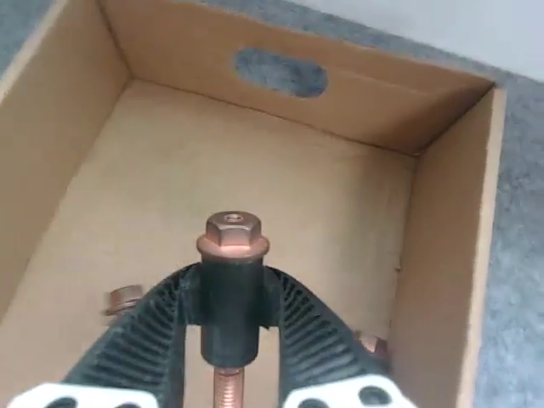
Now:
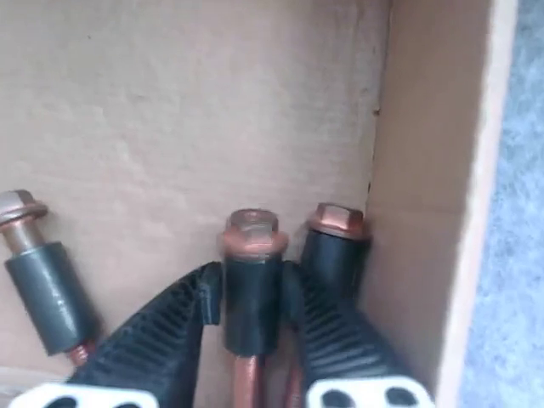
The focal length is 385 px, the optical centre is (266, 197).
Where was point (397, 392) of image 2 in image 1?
on the gripper
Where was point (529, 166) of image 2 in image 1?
[505, 319]
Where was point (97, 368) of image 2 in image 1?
on the gripper
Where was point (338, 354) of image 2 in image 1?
on the gripper
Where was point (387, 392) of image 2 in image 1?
on the gripper
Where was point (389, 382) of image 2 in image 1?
on the gripper
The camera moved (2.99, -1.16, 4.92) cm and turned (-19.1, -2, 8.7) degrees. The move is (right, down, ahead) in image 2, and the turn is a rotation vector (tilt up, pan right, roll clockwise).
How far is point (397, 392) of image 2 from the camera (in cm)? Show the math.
Same point in image 1: it moves with the camera, so can't triangulate
Depth by eye ≈ 7.7 cm
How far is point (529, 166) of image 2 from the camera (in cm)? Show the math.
Same point in image 1: (505, 319)
Lens distortion: small
Corrected for the turn = (505, 319) rotated by (19.1, 2, -8.7) degrees = (522, 151)
Shift in y = 151 - 166 = -15 px
Pixels from centre = 151 - 197 = -46 px
Depth = (focal length · move down - pixels from centre · move ahead) / shift = (385 · (-1.16) - (-46) · 4.92) / (-15) = (-446.6 - (-226.32)) / (-15) = -220.28 / (-15) = 14.7 cm
